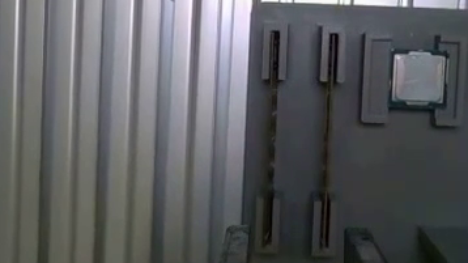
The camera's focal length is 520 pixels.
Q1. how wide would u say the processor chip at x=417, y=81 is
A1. Around 3.4 centimetres across.

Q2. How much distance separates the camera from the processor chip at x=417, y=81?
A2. I'd estimate 32.4 centimetres.

